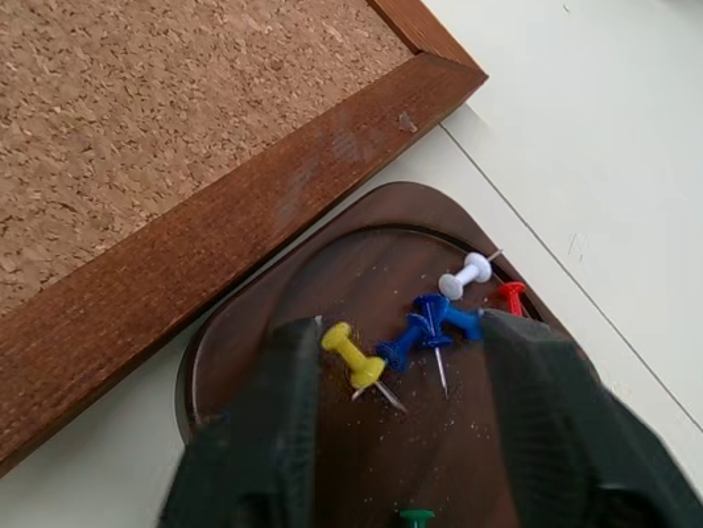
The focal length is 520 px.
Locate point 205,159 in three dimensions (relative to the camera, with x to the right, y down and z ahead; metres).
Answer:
(-0.031, -0.022, 0.111)

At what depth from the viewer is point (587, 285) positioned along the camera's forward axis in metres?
0.176

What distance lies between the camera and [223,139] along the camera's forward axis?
115mm

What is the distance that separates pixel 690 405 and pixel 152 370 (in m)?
0.177

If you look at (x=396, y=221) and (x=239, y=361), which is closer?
(x=239, y=361)

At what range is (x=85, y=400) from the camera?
8.4 cm

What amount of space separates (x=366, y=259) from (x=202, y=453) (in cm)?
6.8

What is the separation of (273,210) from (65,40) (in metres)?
0.055

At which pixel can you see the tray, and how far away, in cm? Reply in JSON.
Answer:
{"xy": [371, 421], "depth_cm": 11.4}

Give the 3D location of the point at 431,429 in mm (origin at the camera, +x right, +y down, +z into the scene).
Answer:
(19, 39, 120)

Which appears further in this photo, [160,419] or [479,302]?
[479,302]

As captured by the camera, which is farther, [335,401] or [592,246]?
[592,246]

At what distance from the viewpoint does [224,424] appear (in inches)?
2.75

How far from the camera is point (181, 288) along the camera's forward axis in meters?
0.096

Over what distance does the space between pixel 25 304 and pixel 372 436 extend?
7.2 centimetres

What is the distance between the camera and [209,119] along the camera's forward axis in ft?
0.378

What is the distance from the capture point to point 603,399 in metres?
0.067

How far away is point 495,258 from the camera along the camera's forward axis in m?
0.145
